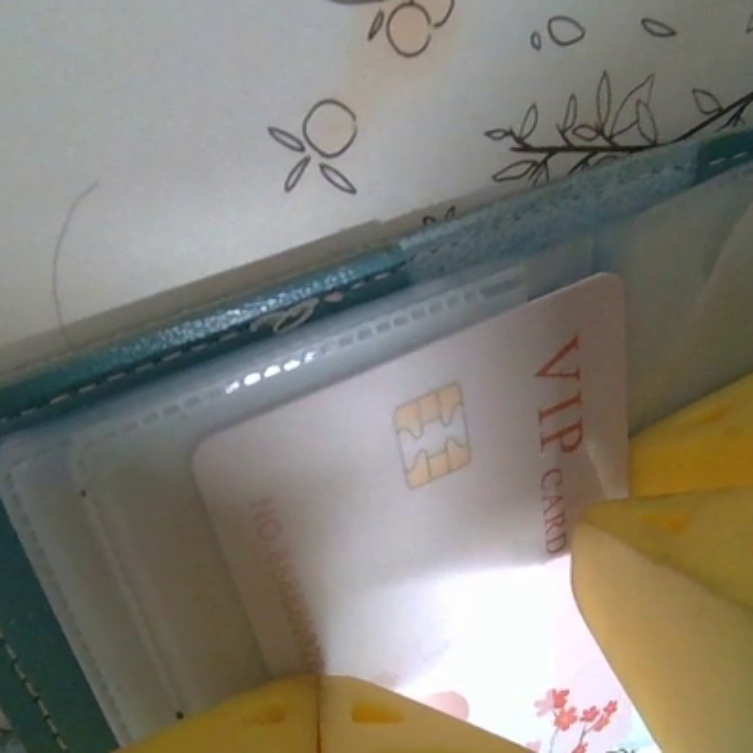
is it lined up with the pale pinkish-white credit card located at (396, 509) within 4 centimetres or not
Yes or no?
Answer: yes
